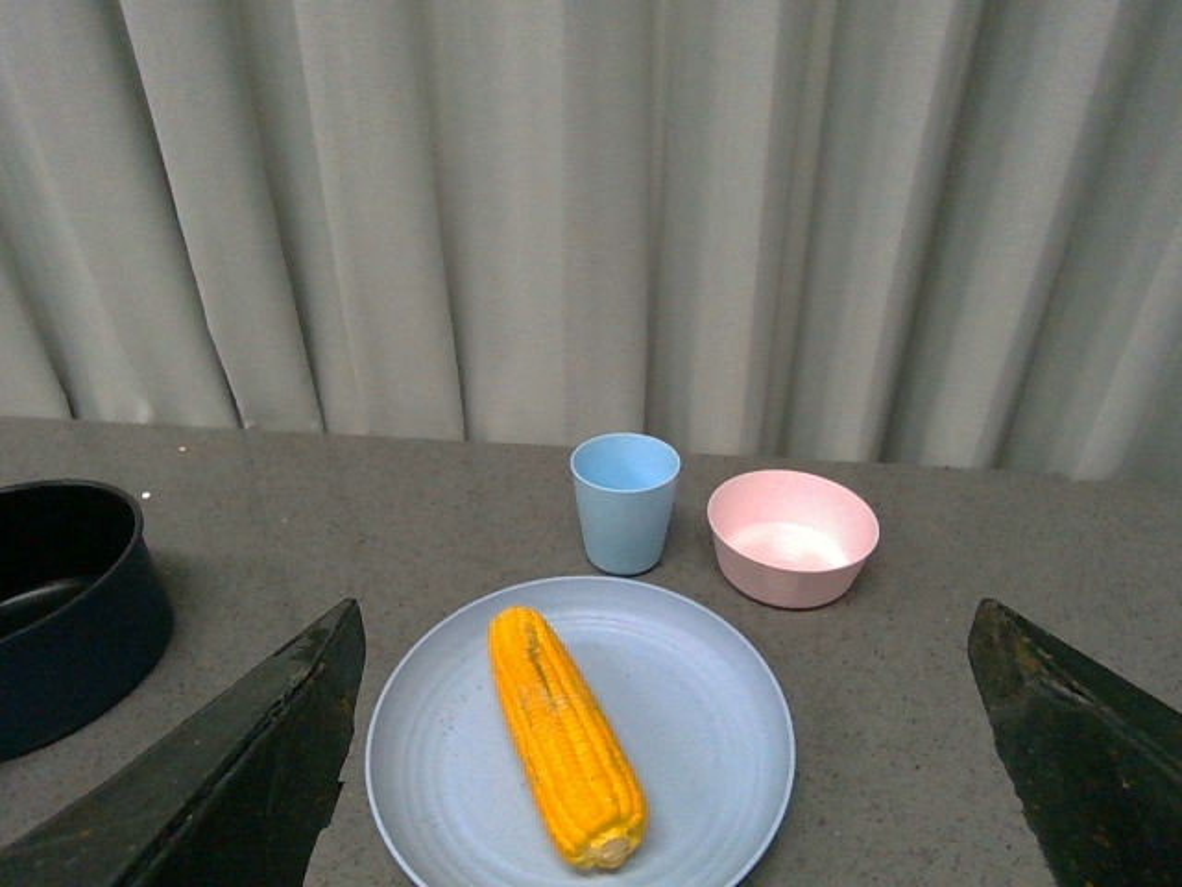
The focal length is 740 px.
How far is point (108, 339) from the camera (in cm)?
70.3
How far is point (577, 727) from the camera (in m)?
0.36
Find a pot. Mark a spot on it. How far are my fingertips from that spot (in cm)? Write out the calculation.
Where the fingertips would meet: pixel (649, 617), depth ≈ 10.0 cm
Pot: pixel (65, 612), depth ≈ 39.4 cm
Ahead = object depth - fingertip depth = 39.4 - 10.0 = 29.4 cm
Right of the fingertips ≈ -29.3 cm
Down from the fingertips ≈ 6.4 cm
Straight-line distance = √(ahead² + right² + down²) = √(29.4² + (-29.3)² + 6.4²) = 42.0 cm
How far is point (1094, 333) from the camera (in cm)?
61.3
